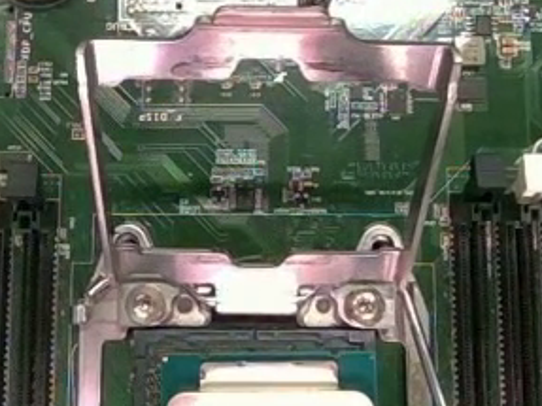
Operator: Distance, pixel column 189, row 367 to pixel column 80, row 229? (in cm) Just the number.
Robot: 3.9
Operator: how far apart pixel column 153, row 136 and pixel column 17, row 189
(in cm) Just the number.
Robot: 3.3
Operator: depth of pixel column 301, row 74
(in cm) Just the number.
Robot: 17.1
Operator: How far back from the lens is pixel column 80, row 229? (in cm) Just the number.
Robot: 16.6
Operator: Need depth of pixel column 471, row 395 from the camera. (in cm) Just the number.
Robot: 16.6
